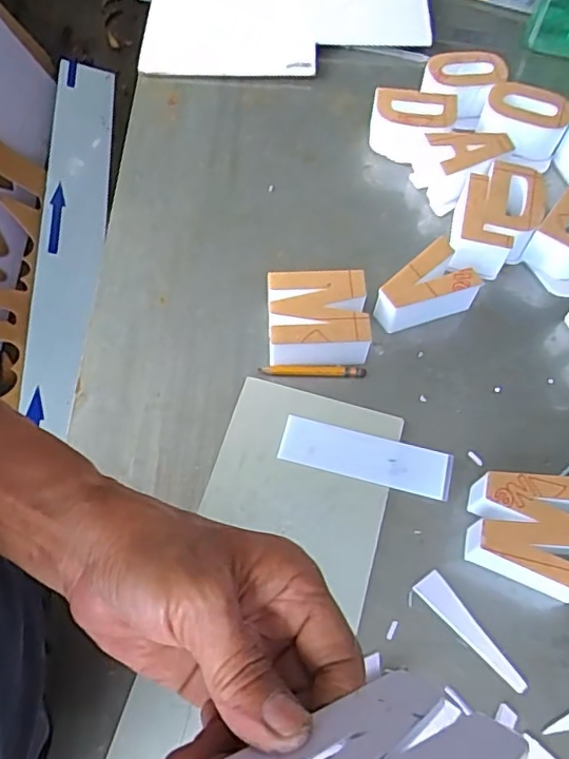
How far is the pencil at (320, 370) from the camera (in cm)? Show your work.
Opposite edges: (260, 370), (366, 372)
Actual size across the line of sight ≈ 9.2 cm
Size in the image = √((366 − 260)² + (372 − 370)²) = 106 px
Focal length ≈ 600 px
Distance = focal length × actual size / size in the image = 600 × 9.2 / 106 = 52.1 cm
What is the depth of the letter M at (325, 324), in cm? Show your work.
Opposite edges: (268, 318), (370, 318)
Actual size across the line of sight ≈ 8.8 cm
Size in the image = 370 − 268 = 102 px
Distance = focal length × actual size / size in the image = 600 × 8.8 / 102 = 51.8 cm
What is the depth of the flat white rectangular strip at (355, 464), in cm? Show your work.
Opposite edges: (282, 436), (450, 481)
Actual size across the line of sight ≈ 14.0 cm
Size in the image = √((450 − 282)² + (481 − 436)²) = 174 px
Distance = focal length × actual size / size in the image = 600 × 14.0 / 174 = 48.3 cm
